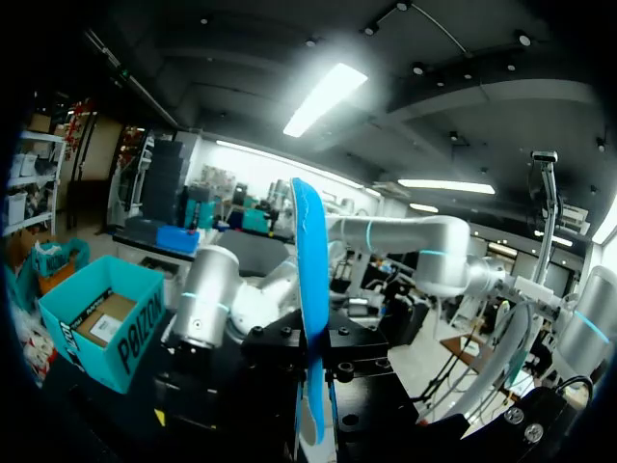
Given the spot at <399, 188> and the spot at <381, 124>, the farther one from the lens is the spot at <399, 188>.
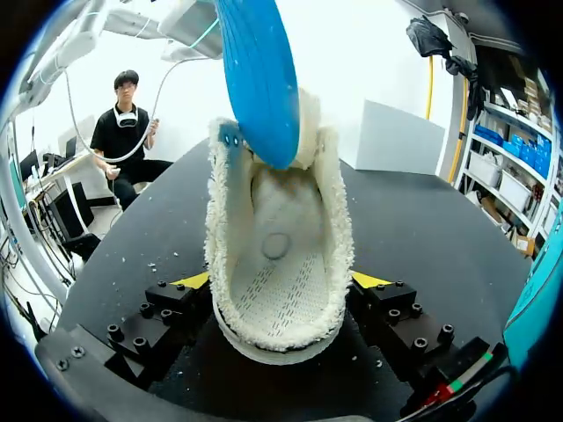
Given the spot at <177, 185> and the spot at <347, 137>, the farther one from the lens is the spot at <347, 137>.
